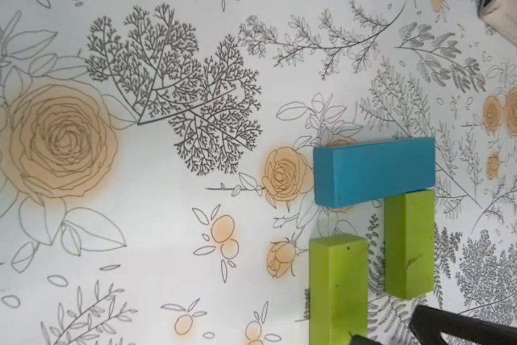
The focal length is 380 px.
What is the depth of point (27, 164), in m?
0.13
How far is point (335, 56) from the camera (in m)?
0.21
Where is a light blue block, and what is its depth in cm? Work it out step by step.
Pixel: (362, 172)
Opposite edges: (372, 143), (377, 198)
Size in pixels = √((377 - 372)² + (198 - 143)²) = 55 px
True size ≈ 2.9 cm
Depth = focal length · true size / size in pixels = 380 · 2.9 / 55 = 20.0 cm
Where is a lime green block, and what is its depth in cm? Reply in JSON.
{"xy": [339, 253], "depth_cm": 19.6}
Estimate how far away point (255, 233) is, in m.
0.19
